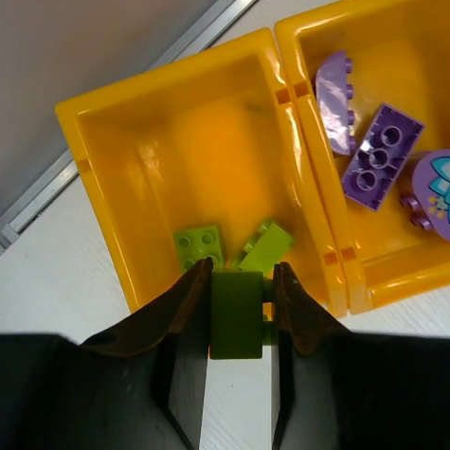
Relative to the purple brick @ (374, 168), is the lime green brick @ (197, 243) up or down in the image?
Answer: Down.
right or left: where does the lime green brick @ (197, 243) have to go to get to the purple brick @ (374, 168)?
Answer: Right.
Is the purple brick @ (374, 168) less wide than 7.6 centimeters?
Answer: Yes.
